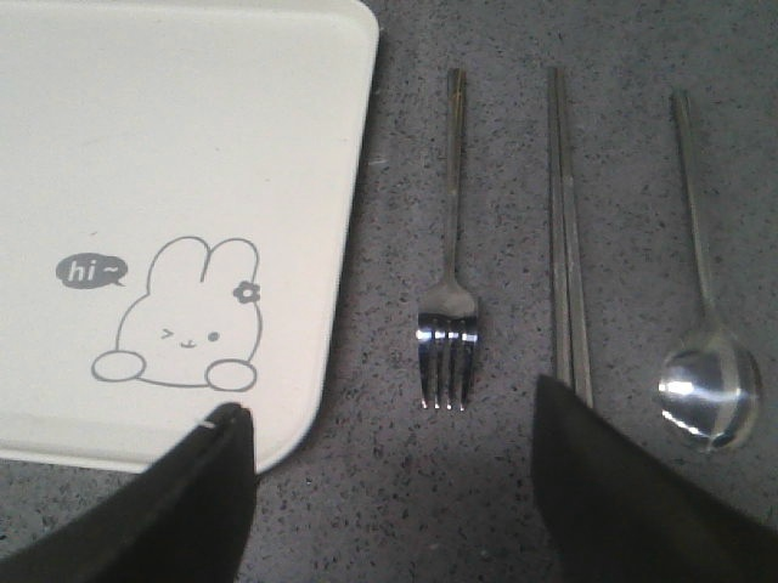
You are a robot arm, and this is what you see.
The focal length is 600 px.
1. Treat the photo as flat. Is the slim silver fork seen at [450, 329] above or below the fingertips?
Above
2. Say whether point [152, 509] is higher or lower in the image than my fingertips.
Lower
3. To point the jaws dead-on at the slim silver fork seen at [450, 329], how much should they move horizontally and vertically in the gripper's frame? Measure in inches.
0.9 to the right, 1.4 down
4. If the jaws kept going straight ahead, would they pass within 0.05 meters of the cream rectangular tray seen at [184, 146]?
No
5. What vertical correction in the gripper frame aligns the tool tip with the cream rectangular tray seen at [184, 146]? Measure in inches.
1.1 up
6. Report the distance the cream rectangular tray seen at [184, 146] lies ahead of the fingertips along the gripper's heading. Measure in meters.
0.206
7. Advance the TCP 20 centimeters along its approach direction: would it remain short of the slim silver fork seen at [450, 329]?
No
